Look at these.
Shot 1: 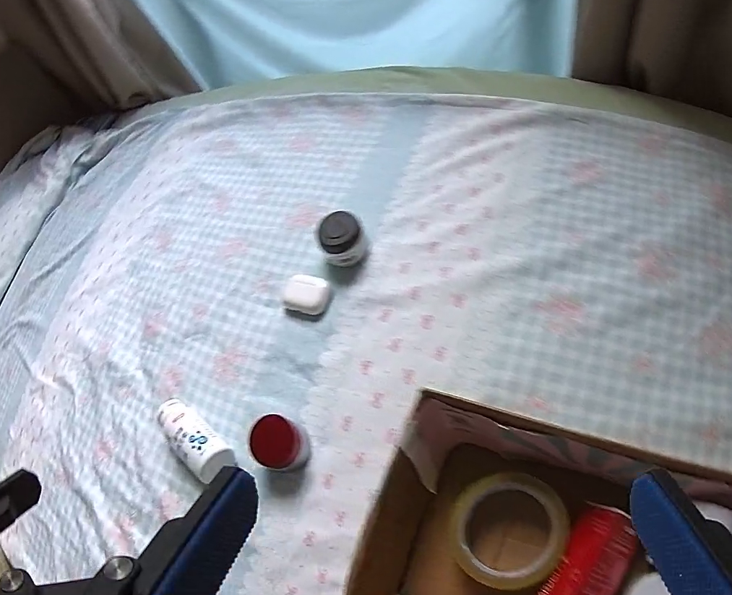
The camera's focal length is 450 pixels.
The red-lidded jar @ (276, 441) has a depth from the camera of 15.7 in.
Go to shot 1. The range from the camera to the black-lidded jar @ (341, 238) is 19.2 in.
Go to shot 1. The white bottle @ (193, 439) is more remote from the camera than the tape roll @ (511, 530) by 4.0 in.
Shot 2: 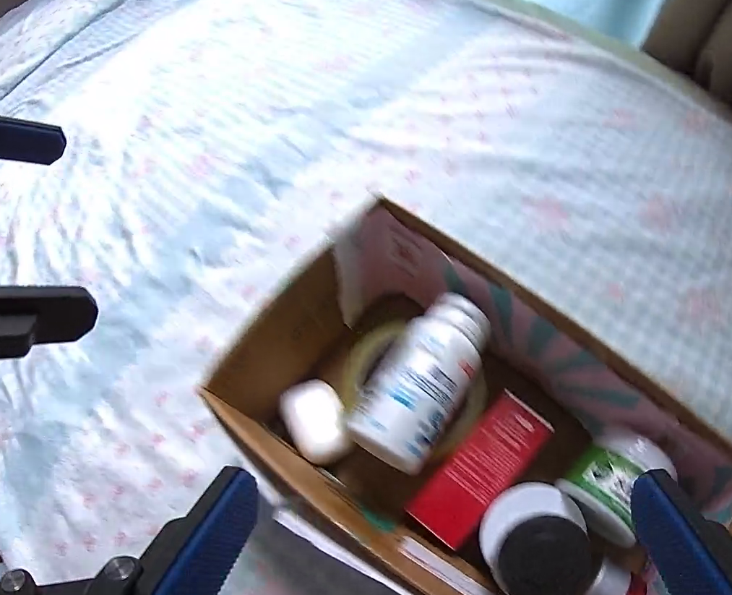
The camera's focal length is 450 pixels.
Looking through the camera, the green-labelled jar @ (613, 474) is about 8.8 in away.
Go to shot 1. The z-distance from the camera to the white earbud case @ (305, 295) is 19.5 in.
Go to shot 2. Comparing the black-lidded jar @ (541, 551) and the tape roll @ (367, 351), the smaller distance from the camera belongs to the black-lidded jar.
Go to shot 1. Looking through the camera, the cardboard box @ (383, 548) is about 11.5 in away.
